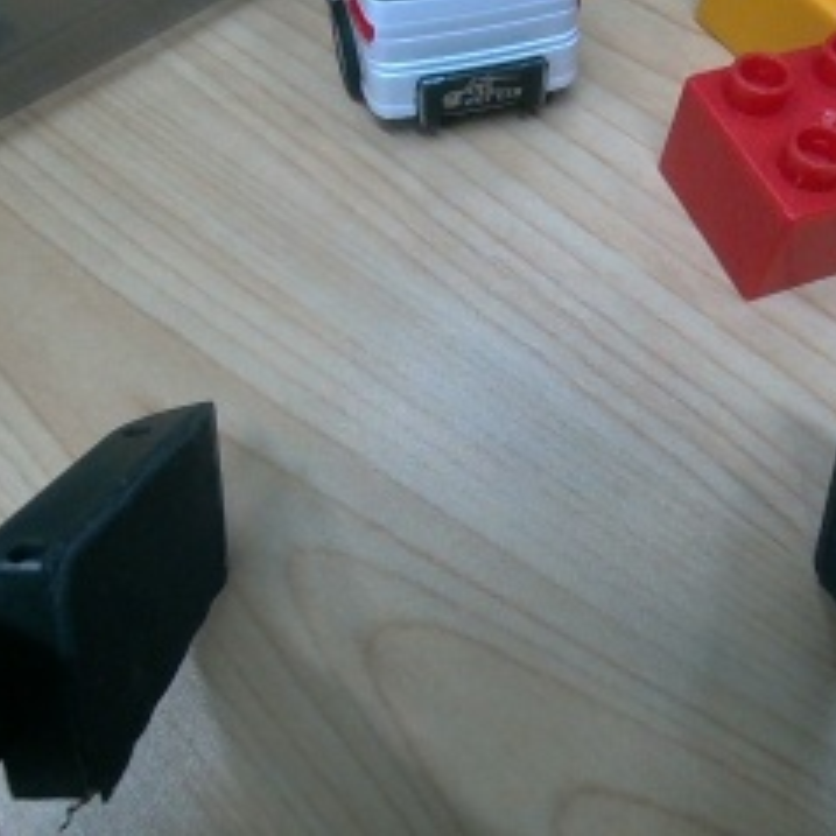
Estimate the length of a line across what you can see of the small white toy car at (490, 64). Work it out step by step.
Actual span ≈ 4.2 cm
Opposite edges: (341, 64), (575, 64)
Apparent span = 575 - 341 = 234 px
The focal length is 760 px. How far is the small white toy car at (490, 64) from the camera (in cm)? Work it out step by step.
Distance from the camera = focal length * actual span / apparent span = 760 * 4.2 / 234 = 13.6 cm
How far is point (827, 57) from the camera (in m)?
0.115
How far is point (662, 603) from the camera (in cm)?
9.9
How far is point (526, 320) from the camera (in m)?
0.119
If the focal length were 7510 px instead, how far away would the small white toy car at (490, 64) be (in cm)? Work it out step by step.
Distance from the camera = focal length * actual span / apparent span = 7510 * 4.2 / 234 = 134.8 cm
